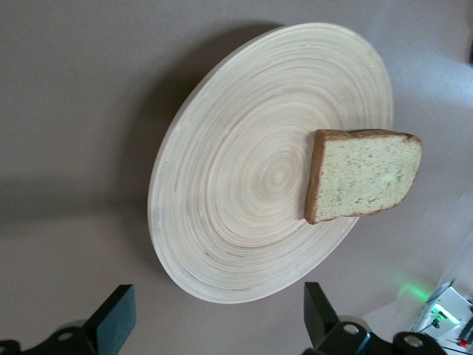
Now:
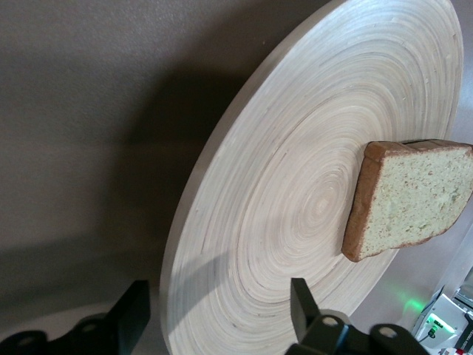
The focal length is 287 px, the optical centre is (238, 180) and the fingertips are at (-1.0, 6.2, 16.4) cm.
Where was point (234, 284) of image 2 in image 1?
[205, 223]
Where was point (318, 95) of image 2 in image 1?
[258, 95]
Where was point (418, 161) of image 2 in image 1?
[357, 145]
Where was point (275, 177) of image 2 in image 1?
[232, 150]
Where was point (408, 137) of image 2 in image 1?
[354, 127]
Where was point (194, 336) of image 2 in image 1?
[172, 247]
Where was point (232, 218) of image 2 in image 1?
[198, 174]
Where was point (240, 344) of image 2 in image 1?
[212, 268]
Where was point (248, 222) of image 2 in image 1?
[213, 179]
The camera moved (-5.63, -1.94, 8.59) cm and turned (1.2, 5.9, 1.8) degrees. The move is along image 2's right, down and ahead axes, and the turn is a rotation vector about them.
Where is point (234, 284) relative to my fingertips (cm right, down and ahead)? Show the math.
Match in image 1: (205, 223)
Lens distortion: small
Corrected for the turn = (205, 223) rotated by (-1.2, -5.9, -1.8) degrees = (176, 231)
Shift in x = 176 − 234 = -58 px
Pixels from centre = 176 − 238 = -62 px
Depth = (focal length × move right − pixels from centre × move ahead) / shift = (287 × (-5.63) − (-62) × 8.59) / (-58) = (-1615.81 − (-532.58)) / (-58) = -1083.23 / (-58) = 18.7 cm
Right of the camera = (x − centre x) × depth / focal length = (234 − 238) × 18.7 / 287 = -0.3 cm
Down from the camera = (y − centre y) × depth / focal length = (284 − 180) × 18.7 / 287 = 6.8 cm
From the fingertips = (right, down, depth) − fingertips = (-0.3, 6.8, 18.7) − (-1.0, 6.2, 16.4) = (0.7, 0.6, 2.3) cm
Between the fingers? no
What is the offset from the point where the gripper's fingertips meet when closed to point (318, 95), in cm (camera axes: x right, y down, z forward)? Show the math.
Match in image 1: (258, 95)
Lens distortion: small
Corrected for the turn = (258, 95) rotated by (-1.2, -5.9, -1.8) degrees = (226, 101)
Shift in x = 226 − 318 = -92 px
Pixels from centre = 226 − 238 = -12 px
Depth = (focal length × move right − pixels from centre × move ahead) / shift = (287 × (-5.63) − (-12) × 8.59) / (-92) = (-1615.81 − (-103.08)) / (-92) = -1512.73 / (-92) = 16.4 cm
Right of the camera = (x − centre x) × depth / focal length = (318 − 238) × 16.4 / 287 = 4.6 cm
Down from the camera = (y − centre y) × depth / focal length = (95 − 180) × 16.4 / 287 = -4.9 cm
From the fingertips = (right, down, depth) − fingertips = (4.6, -4.9, 16.4) − (-1.0, 6.2, 16.4) = (5.6, -11.1, 0.0) cm
Between the fingers? no
